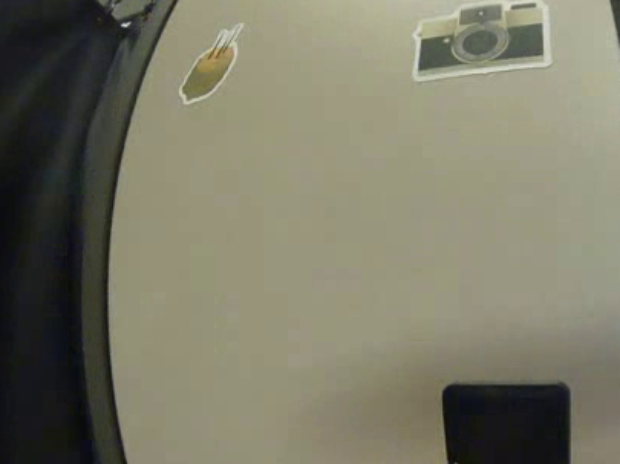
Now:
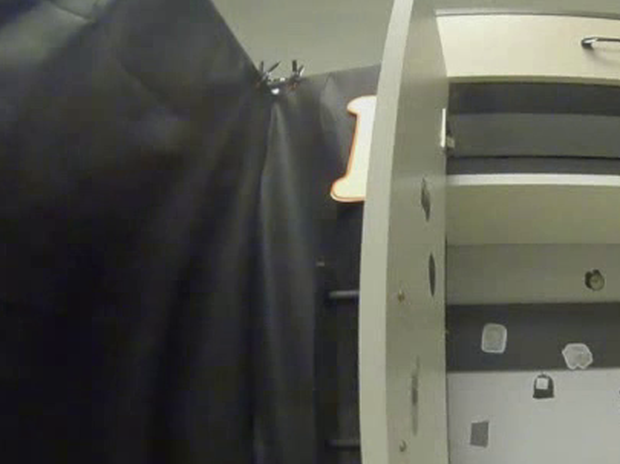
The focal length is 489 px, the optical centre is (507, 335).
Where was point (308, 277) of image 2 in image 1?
hidden
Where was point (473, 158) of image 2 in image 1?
hidden
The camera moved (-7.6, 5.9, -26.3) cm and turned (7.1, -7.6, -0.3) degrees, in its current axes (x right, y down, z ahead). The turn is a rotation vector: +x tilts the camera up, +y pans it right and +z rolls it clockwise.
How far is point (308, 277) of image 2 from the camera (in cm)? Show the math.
Same point in image 1: hidden, so can't triangulate
Estimated depth ≈ 88.0 cm
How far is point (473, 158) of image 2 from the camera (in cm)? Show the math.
Same point in image 1: hidden, so can't triangulate
Estimated depth ≈ 75.5 cm
